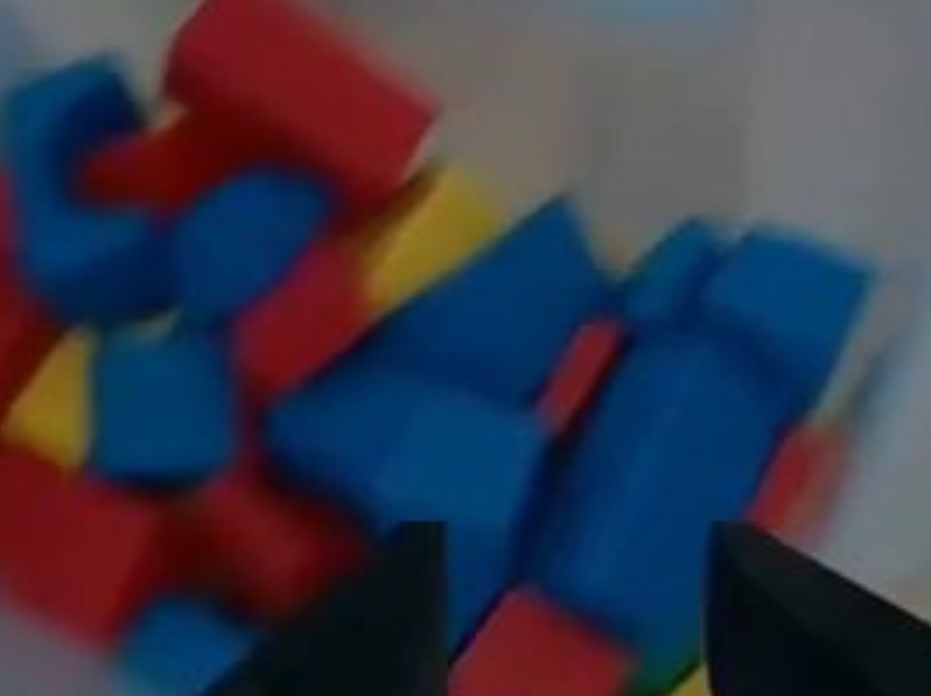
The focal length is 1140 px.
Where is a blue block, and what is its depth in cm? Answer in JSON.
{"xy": [782, 295], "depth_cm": 25.0}
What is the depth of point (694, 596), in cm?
23.0
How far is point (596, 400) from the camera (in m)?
0.254
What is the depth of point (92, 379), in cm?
26.0
